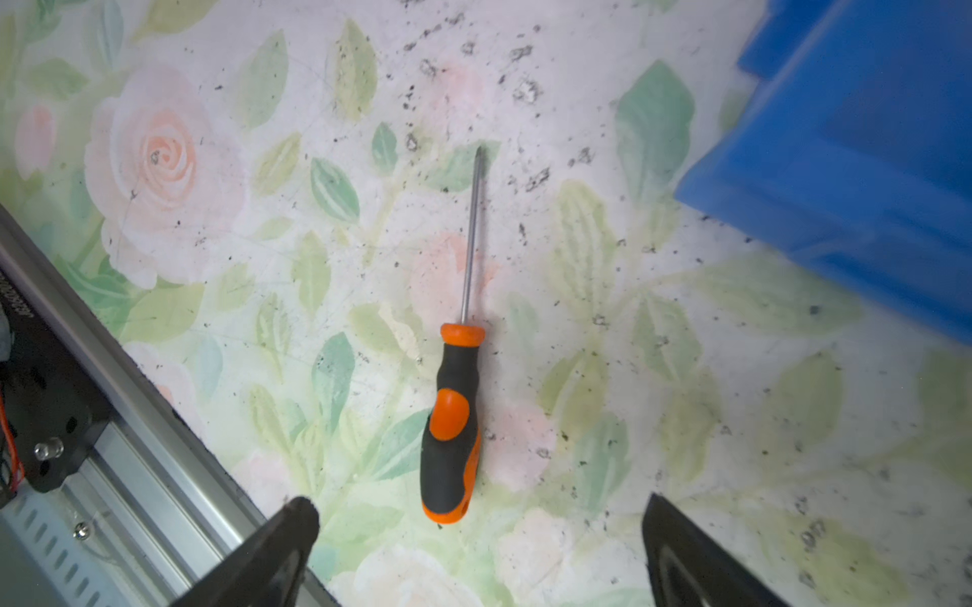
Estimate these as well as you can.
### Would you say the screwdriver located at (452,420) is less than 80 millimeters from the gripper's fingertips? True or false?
true

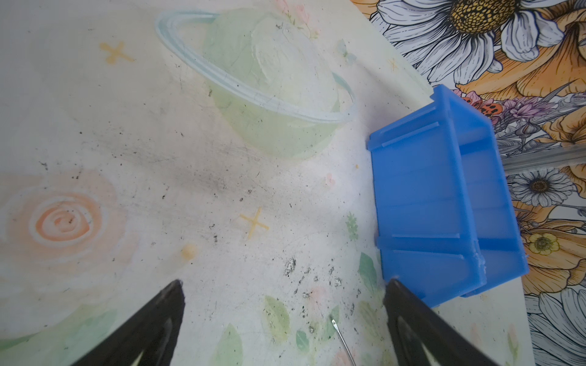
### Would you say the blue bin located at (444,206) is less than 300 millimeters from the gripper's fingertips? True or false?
true

